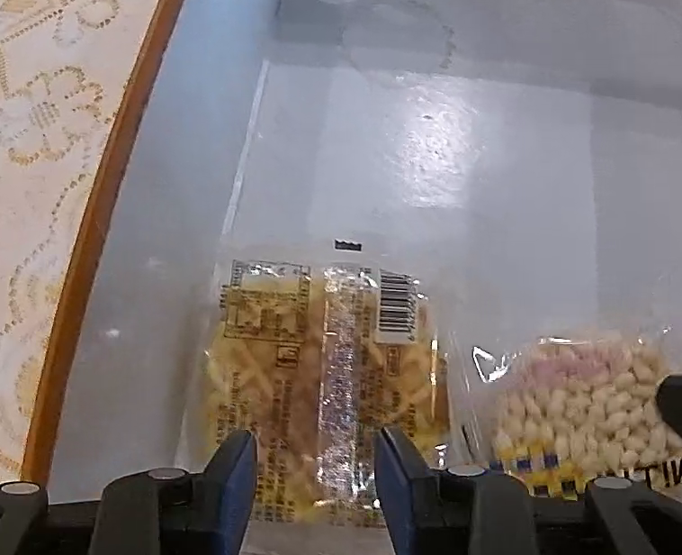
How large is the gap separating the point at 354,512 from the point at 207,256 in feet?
0.370

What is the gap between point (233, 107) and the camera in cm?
27.0

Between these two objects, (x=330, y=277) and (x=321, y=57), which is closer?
(x=330, y=277)

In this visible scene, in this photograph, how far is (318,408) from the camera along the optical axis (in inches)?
8.72

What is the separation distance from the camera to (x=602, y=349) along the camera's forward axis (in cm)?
23.2

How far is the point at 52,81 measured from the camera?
1.049 ft

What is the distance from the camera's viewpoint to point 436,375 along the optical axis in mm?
231

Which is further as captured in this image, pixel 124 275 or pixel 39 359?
pixel 39 359

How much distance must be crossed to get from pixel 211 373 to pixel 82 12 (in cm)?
23.5

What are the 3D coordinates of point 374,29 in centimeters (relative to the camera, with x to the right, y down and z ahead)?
(1.7, -12.1, 31.4)

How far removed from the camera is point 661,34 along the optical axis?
0.306m

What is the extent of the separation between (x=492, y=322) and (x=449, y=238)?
4.0 cm

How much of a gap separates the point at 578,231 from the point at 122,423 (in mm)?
195

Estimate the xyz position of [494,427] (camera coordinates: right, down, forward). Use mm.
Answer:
(55, 53, 233)

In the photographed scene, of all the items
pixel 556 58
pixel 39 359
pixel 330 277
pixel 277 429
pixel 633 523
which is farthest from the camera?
pixel 556 58

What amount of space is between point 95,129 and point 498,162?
0.190m

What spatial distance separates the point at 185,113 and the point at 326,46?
0.123m

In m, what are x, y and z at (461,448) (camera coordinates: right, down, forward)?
(0.043, 0.061, 0.234)

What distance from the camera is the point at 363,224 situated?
27.8cm

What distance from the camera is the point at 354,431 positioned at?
0.219m

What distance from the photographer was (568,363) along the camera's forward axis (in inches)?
9.07

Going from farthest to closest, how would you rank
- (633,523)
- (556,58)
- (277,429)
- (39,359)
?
(556,58), (39,359), (277,429), (633,523)

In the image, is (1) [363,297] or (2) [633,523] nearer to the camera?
(2) [633,523]
